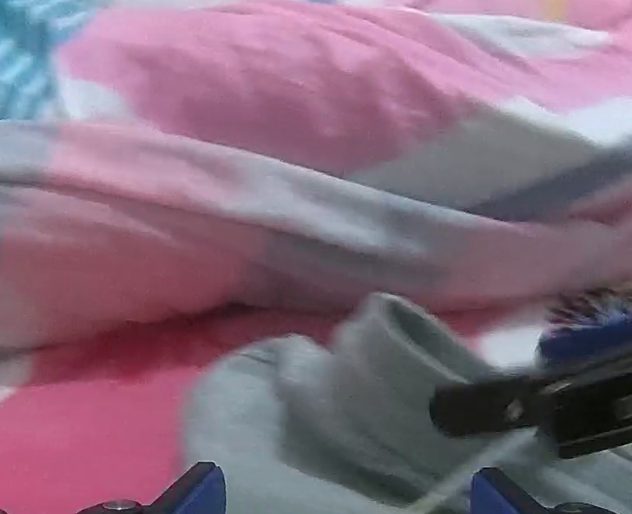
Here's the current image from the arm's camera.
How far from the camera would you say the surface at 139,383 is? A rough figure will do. roughly 18 inches
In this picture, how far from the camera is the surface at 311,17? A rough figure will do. roughly 18 inches
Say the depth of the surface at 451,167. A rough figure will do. roughly 18 inches
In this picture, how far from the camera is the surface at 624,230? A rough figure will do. roughly 21 inches
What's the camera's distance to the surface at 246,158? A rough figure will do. roughly 17 inches
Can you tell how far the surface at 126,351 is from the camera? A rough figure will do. roughly 20 inches
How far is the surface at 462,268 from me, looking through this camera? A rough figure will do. roughly 19 inches
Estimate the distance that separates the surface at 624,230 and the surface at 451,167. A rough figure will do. roughly 8 inches
